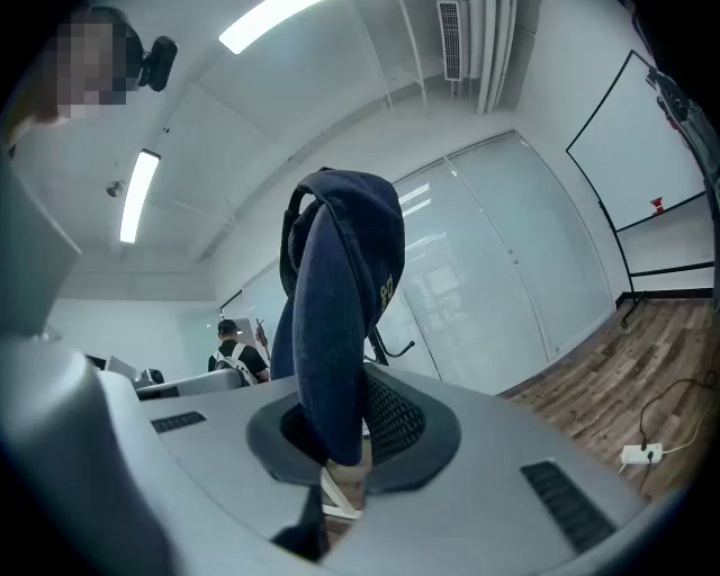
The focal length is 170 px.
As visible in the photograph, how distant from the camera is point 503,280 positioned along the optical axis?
1.199 m

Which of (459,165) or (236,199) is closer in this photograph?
(459,165)

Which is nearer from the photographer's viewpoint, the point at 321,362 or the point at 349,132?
the point at 321,362

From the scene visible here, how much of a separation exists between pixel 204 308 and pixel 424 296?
3.502 metres

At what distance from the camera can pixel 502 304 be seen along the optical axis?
119.7 cm

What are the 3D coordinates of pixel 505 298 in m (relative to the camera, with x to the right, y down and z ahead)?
(1.234, 0.135, 1.186)

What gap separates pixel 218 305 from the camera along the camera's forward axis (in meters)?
2.679

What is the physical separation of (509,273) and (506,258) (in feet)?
0.448

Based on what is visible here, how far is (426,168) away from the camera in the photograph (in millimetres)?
1461

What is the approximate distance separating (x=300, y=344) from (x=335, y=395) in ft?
0.100

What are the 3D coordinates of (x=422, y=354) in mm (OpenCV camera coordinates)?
(566, 658, 1433)

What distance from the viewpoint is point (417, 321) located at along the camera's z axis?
1.470 meters

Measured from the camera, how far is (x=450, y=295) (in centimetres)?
137.4

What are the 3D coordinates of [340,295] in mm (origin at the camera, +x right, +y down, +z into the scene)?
(-10, 6, 85)

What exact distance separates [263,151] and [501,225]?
2.776 metres

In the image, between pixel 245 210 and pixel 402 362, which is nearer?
pixel 402 362

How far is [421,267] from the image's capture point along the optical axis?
1478mm

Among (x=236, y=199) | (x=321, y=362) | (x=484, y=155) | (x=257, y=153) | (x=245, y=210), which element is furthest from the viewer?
(x=245, y=210)

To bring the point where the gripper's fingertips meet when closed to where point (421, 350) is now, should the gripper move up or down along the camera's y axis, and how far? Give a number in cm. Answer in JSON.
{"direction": "down", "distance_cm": 56.3}

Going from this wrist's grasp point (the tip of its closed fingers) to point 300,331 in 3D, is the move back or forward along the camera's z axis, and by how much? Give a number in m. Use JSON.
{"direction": "back", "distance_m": 0.030}

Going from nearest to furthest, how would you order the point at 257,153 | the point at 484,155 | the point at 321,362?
the point at 321,362
the point at 484,155
the point at 257,153

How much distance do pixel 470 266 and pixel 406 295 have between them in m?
0.622

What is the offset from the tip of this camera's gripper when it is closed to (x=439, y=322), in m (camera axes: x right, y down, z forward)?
(0.702, 0.295, 1.294)

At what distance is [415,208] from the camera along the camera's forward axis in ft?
4.947

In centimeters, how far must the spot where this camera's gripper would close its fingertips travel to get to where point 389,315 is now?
150.3

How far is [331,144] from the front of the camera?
6.149 feet

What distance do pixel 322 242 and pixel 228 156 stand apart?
2646mm
